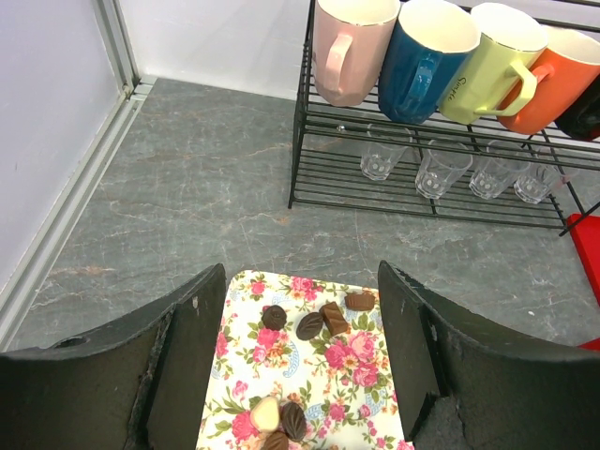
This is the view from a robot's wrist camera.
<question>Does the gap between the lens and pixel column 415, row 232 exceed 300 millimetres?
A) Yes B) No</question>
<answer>A) Yes</answer>
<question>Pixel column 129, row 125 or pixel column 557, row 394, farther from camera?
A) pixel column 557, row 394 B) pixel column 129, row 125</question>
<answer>B) pixel column 129, row 125</answer>
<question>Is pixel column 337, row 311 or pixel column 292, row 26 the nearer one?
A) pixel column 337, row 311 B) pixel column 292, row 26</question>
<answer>A) pixel column 337, row 311</answer>
